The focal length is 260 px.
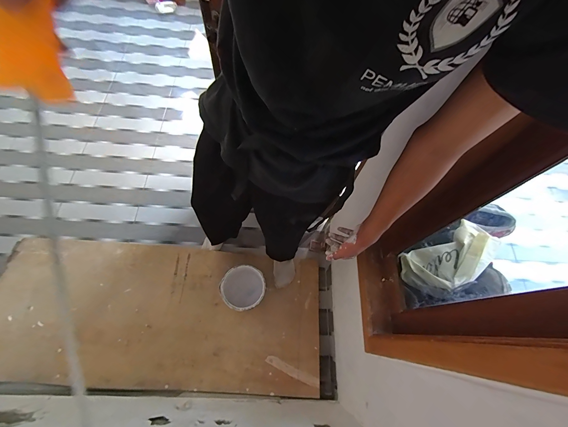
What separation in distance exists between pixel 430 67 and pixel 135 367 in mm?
1478

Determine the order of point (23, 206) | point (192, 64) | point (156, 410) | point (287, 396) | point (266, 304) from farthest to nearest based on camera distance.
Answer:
1. point (192, 64)
2. point (23, 206)
3. point (266, 304)
4. point (287, 396)
5. point (156, 410)

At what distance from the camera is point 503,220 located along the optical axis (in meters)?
0.792

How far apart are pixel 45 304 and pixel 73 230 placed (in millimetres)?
392

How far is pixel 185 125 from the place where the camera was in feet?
6.006

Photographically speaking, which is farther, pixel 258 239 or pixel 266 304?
pixel 258 239

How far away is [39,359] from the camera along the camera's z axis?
118.2cm

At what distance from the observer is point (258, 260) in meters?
1.419

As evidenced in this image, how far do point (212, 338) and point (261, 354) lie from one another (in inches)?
9.59

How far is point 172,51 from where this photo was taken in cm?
221.5

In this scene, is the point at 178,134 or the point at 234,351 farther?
the point at 178,134

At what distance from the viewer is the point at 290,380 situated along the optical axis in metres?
1.174

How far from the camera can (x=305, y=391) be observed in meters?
1.139

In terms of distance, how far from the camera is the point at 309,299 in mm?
1349

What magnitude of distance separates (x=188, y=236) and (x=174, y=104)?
107.5 centimetres

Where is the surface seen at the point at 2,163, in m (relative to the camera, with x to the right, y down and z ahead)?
(-1.738, -0.307, 1.616)

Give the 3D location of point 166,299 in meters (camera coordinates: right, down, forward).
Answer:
(-0.572, 0.419, 1.280)

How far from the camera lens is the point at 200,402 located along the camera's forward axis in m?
1.033

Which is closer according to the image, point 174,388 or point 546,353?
point 546,353

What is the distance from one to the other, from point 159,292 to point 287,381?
739 millimetres

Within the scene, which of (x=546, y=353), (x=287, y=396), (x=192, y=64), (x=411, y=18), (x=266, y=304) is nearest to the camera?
(x=411, y=18)

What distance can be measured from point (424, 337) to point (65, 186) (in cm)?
192.9

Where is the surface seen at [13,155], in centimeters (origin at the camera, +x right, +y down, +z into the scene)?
(-169.8, -36.7, 164.5)
